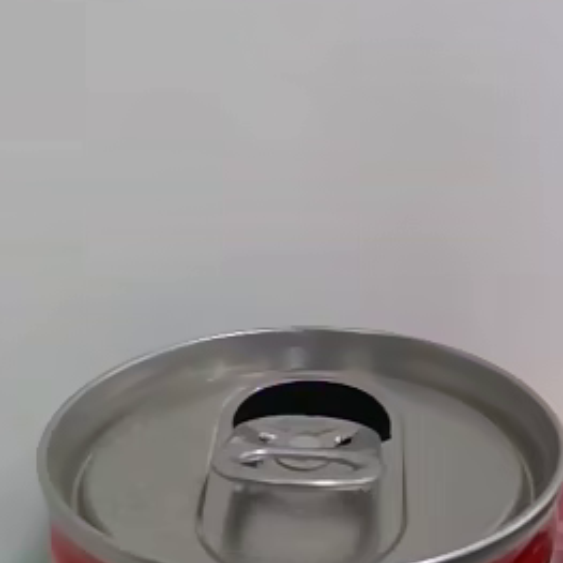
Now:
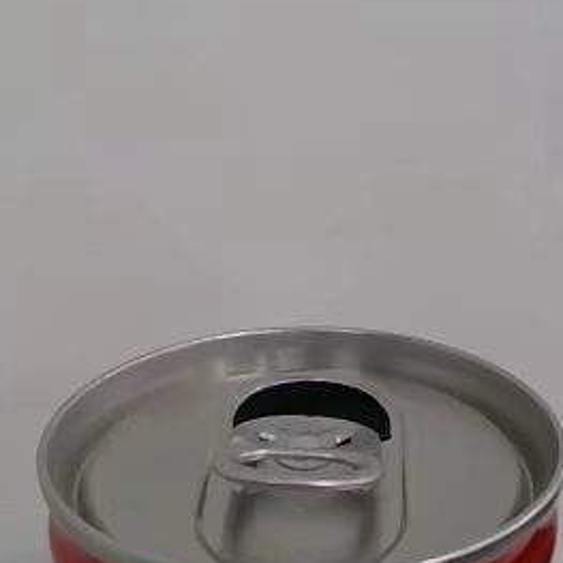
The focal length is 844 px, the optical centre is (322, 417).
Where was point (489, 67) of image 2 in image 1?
[411, 74]
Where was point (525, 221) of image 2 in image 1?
[438, 172]
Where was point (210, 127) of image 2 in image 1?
[245, 82]
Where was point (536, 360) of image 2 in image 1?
[450, 270]
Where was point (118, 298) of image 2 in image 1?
[189, 165]
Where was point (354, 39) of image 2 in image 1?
[327, 48]
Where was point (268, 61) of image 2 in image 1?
[279, 53]
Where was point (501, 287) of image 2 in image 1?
[422, 213]
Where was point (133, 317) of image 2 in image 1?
[195, 177]
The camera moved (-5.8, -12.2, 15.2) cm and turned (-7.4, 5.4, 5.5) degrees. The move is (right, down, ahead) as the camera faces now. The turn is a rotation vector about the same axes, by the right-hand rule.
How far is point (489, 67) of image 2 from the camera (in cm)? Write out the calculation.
In image 1: (411, 74)
Lens distortion: small
With the camera's turn undone = (411, 74) rotated by (7.4, -5.4, -5.5) degrees = (294, -63)
Shift in x = 294 - 489 = -195 px
Pixels from centre = 294 - 322 = -28 px
Depth = (focal length × move right - pixels from centre × move ahead) / shift = (844 × (-5.8) - (-28) × 15.2) / (-195) = (-4895.2 - (-425.6)) / (-195) = -4469.6 / (-195) = 22.9 cm
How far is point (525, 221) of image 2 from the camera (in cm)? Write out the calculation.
In image 1: (438, 172)
Lens distortion: small
With the camera's turn undone = (438, 172) rotated by (7.4, -5.4, -5.5) degrees = (331, 44)
Shift in x = 331 - 525 = -194 px
Pixels from centre = 331 - 322 = 9 px
Depth = (focal length × move right - pixels from centre × move ahead) / shift = (844 × (-5.8) - 9 × 15.2) / (-194) = (-4895.2 - 136.8) / (-194) = -5032 / (-194) = 25.9 cm
